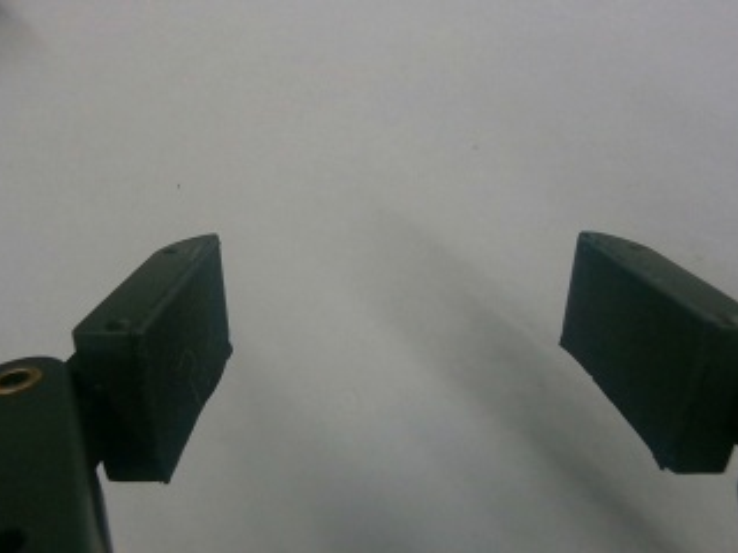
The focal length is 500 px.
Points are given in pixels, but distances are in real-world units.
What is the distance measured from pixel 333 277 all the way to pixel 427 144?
56 millimetres

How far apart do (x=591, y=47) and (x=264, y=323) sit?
0.465 feet

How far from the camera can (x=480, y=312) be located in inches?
5.65

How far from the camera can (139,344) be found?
0.068 metres

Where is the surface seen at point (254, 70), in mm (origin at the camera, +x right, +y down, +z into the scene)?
(-47, -85, 205)

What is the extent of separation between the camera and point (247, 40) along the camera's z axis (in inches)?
8.39

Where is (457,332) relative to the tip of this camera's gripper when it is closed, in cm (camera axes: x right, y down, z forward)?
(1.8, 0.8, 3.0)

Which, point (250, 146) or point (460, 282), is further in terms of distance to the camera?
point (250, 146)

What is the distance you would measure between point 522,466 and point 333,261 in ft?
0.266

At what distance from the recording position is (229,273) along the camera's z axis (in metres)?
0.171

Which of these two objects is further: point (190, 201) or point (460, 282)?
point (190, 201)

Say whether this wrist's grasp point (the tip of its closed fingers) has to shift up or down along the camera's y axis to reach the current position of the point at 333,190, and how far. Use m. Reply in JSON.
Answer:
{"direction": "up", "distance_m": 0.038}

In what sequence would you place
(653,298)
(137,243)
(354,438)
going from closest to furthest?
(653,298), (354,438), (137,243)

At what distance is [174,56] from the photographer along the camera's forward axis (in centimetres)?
22.2

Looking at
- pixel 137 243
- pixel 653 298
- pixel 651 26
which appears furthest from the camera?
pixel 137 243

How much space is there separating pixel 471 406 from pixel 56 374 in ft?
0.326

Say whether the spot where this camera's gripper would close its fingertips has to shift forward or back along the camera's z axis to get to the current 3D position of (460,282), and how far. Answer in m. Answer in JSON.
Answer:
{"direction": "forward", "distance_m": 0.036}

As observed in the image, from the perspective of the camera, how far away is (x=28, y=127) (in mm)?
233

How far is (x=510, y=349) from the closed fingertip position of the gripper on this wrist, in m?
0.042

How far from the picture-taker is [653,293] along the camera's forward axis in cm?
7.9

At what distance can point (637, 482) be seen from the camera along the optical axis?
118mm

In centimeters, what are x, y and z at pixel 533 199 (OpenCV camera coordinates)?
(5.0, -2.3, 15.2)

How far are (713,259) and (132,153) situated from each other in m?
0.208

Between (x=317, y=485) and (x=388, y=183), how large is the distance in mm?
96

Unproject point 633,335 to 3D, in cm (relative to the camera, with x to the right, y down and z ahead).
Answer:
(4.4, 1.0, 8.4)

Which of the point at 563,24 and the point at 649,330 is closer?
the point at 649,330

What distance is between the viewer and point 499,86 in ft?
0.562
